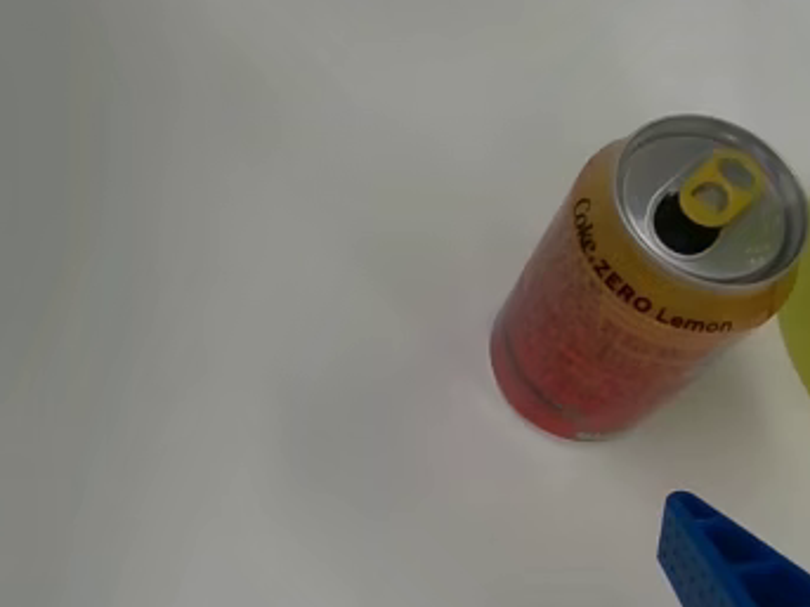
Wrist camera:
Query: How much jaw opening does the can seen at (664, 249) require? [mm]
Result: 60 mm
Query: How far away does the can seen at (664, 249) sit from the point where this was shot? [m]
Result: 0.242 m
